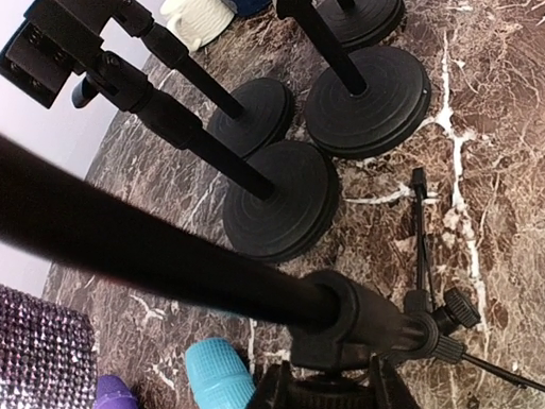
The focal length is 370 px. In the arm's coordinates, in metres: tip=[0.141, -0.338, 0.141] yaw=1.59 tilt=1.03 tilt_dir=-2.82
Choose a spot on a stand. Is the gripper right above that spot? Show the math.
Stand: at (203, 267)
Spot straight below the gripper: (331, 377)
Error right in the image ≈ 0.012 m, ignoring height (the point only appears left of the landing spot because of the viewpoint)
Error up in the image ≈ 0.013 m
Image right, in the arm's axes = (cos(yaw), sin(yaw)) = (cos(1.59), sin(1.59)) = (-0.019, 1.000)
Image up, in the arm's axes = (-sin(yaw), cos(yaw)) = (-1.000, -0.019)
Move = error right * image right + error up * image up = 0.012 * (-0.019, 1.000) + 0.013 * (-1.000, -0.019) = (-0.013, 0.012) m
Goal = tip + move = (0.141, -0.338) + (-0.013, 0.012) = (0.128, -0.326) m
Distance to move = sqrt((-0.013)^2 + 0.012^2) = 0.018 m
Lined up (within 0.02 m)? 0.018 < 0.02, so yes
